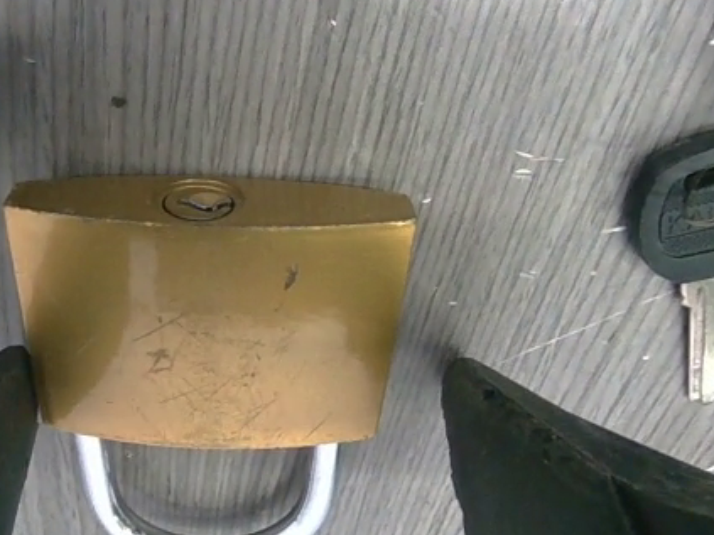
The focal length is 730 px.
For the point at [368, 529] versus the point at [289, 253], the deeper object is the point at [368, 529].
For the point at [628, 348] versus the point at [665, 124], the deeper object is the point at [628, 348].
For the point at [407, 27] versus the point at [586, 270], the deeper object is the point at [586, 270].
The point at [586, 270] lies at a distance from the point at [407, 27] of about 6 centimetres.
